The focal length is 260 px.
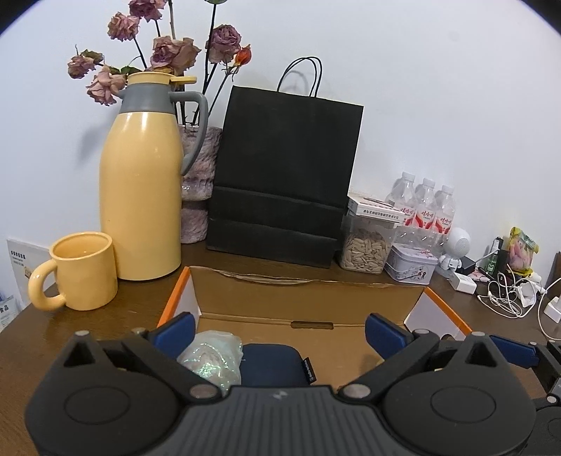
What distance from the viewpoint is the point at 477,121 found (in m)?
0.50

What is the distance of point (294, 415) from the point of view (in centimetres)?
5.2

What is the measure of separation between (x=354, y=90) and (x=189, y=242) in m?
0.50

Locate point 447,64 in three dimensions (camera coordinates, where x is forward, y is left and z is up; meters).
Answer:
(0.442, -0.438, 0.497)

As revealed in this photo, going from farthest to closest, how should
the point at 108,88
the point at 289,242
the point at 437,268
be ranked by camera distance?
the point at 437,268 > the point at 289,242 > the point at 108,88

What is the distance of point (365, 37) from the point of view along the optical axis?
17.12 inches

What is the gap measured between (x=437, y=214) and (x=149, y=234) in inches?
24.40

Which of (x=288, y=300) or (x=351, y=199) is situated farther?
(x=351, y=199)

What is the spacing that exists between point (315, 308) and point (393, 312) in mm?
123

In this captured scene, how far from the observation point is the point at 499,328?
0.38 meters

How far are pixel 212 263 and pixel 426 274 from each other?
453 millimetres

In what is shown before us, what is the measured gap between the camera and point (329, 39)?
44.4cm

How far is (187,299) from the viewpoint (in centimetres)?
26.4

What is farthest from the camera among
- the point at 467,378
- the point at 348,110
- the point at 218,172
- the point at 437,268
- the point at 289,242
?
the point at 437,268

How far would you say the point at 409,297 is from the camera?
1.117 feet

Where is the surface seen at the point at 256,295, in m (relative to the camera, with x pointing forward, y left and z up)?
(0.310, 0.030, -0.051)

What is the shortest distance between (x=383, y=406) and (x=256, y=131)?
47.3 centimetres

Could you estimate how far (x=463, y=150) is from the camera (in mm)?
531

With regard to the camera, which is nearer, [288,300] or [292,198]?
[288,300]

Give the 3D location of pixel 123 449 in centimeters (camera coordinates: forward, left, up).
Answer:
(3.4, 3.2, -4.0)

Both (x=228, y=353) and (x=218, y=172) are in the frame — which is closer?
(x=228, y=353)

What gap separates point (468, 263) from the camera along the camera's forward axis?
60.1 centimetres

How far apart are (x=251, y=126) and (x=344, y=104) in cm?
17.5
